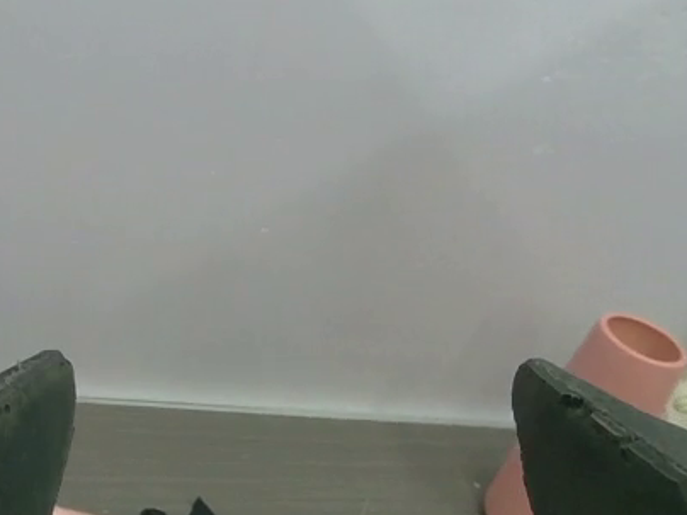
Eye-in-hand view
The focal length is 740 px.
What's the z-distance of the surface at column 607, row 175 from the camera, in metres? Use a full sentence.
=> From where the picture was taken, the surface at column 607, row 175 is about 0.872 metres away.
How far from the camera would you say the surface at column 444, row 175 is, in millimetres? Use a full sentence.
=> Seen from the camera, the surface at column 444, row 175 lies at a depth of 814 millimetres.
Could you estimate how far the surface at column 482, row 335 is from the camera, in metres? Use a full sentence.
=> The z-distance from the camera to the surface at column 482, row 335 is 0.946 metres.
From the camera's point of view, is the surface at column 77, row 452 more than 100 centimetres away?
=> No.
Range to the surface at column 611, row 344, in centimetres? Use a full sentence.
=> From the lens, the surface at column 611, row 344 is about 70.3 centimetres away.
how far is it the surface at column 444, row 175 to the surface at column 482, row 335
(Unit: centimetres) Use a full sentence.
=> The actual distance between the surface at column 444, row 175 and the surface at column 482, row 335 is close to 24.0 centimetres.
